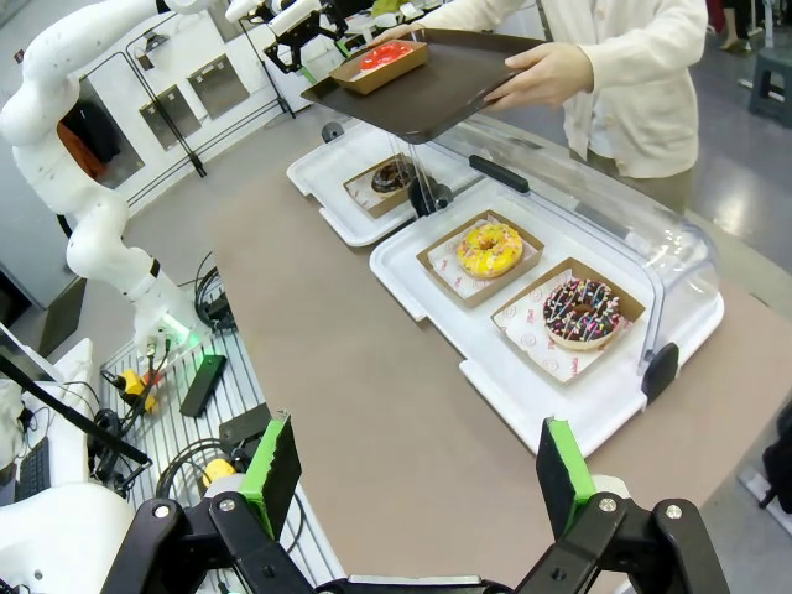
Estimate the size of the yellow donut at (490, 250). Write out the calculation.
Real size ≈ 9.3 cm
Edges: (460, 265), (519, 236)
Size in the image = sqrt((519 - 460)^2 + (265 - 236)^2) = 66 px
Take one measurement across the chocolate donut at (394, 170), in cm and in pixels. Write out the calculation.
Real size ≈ 9.2 cm
Edges: (371, 186), (413, 165)
Size in the image = sqrt((413 - 371)^2 + (186 - 165)^2) = 47 px
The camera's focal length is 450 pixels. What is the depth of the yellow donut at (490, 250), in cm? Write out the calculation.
Distance = focal length * real size / size in the image = 450 * 9.3 / 66 = 63.4 cm
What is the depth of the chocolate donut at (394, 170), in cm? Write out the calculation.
Distance = focal length * real size / size in the image = 450 * 9.2 / 47 = 88.1 cm
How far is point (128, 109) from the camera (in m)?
3.260
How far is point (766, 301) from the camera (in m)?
1.286
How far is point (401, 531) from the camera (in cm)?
44.0
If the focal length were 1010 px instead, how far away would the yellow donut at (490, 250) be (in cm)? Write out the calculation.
Distance = focal length * real size / size in the image = 1010 * 9.3 / 66 = 142.3 cm
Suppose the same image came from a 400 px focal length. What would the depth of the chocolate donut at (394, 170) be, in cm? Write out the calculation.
Distance = focal length * real size / size in the image = 400 * 9.2 / 47 = 78.3 cm
